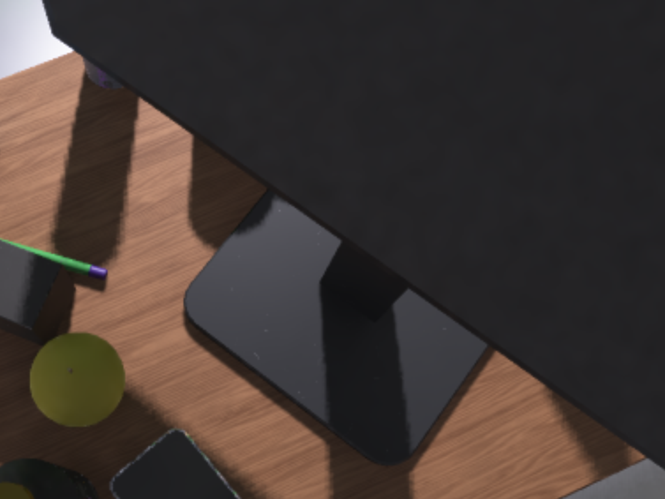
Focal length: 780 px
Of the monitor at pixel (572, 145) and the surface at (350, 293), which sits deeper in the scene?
The surface at (350, 293).
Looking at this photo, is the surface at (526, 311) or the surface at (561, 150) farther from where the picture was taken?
The surface at (526, 311).
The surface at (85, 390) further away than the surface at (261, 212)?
No.
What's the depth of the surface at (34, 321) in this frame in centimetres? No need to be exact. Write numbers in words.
Fifty-three centimetres.
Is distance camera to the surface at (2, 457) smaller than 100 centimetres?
Yes.
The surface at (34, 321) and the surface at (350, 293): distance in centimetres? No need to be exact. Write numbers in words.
Twenty-four centimetres.
